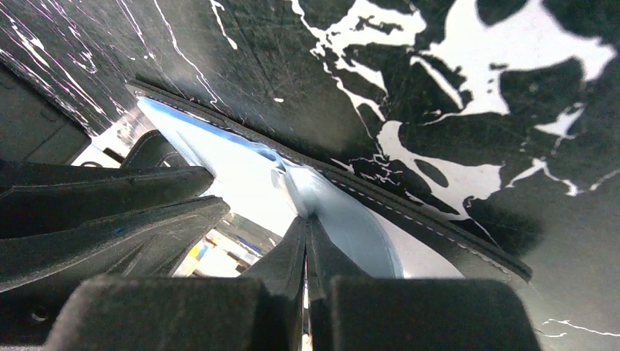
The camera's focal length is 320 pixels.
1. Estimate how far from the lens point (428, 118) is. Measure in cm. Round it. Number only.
6
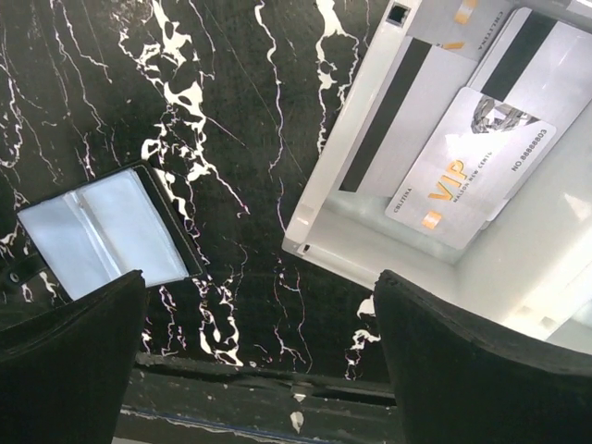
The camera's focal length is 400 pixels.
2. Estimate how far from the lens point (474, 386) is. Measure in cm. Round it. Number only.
8
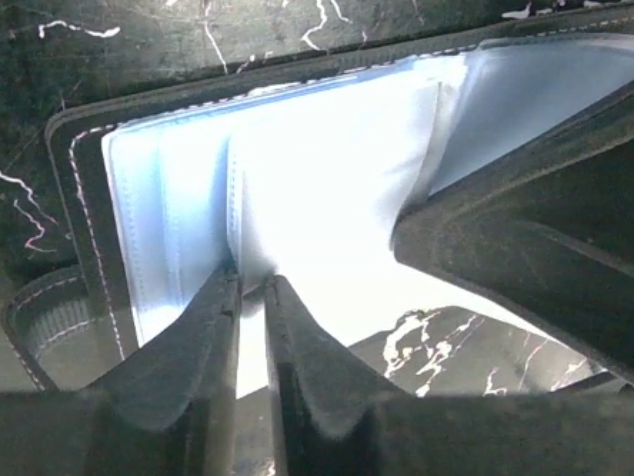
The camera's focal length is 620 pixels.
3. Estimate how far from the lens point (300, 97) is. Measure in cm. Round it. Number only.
12
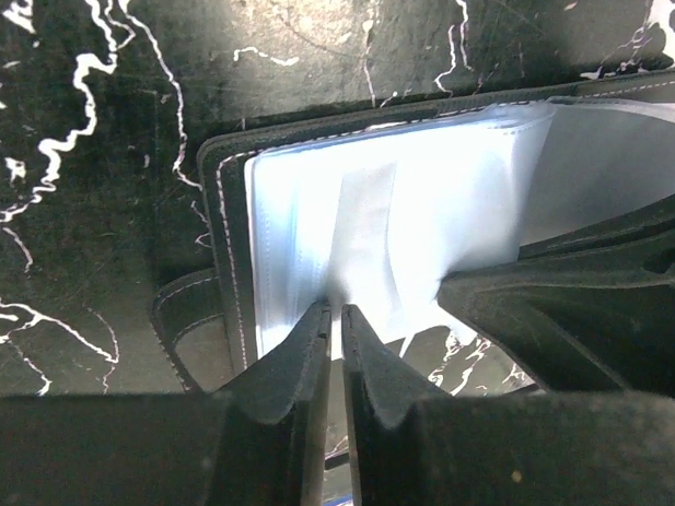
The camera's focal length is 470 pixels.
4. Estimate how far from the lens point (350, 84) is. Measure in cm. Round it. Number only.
11
